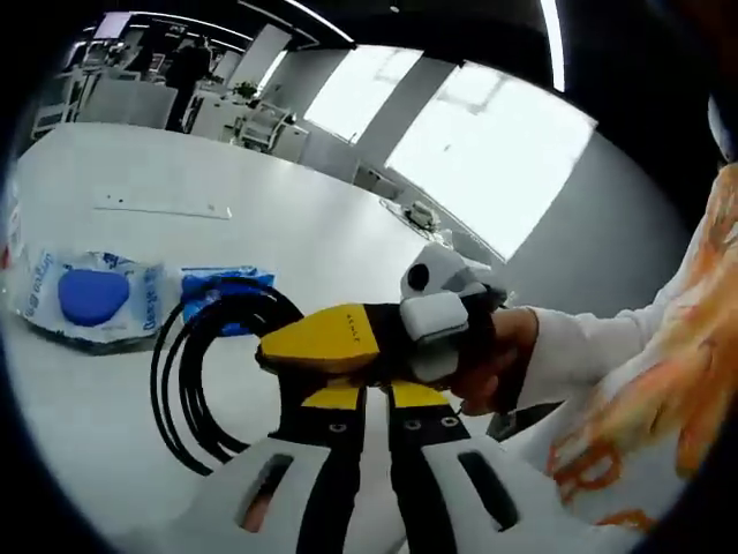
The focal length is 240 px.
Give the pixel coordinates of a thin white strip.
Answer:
(164,207)

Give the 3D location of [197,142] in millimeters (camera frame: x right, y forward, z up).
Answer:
(-613, 577, 451)

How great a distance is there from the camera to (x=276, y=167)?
79.9 cm

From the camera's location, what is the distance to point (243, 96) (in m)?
2.310

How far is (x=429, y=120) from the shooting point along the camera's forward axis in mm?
2358

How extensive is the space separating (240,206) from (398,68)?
11.684 ft

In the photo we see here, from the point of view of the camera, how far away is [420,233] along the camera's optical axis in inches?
51.61

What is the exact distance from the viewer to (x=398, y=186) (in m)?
2.534

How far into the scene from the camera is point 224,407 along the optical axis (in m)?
0.166

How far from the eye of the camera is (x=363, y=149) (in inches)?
112.52

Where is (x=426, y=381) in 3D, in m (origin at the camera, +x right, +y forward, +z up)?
(0.026, 0.114, -0.055)

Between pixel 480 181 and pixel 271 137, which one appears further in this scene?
pixel 271 137

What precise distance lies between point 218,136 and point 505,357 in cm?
336.0

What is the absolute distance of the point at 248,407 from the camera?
0.599 feet

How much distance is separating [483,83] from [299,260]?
2957 millimetres

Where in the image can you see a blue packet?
(225, 289)

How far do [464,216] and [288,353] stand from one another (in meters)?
2.389

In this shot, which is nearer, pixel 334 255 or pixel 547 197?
pixel 334 255

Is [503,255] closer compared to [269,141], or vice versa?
[503,255]
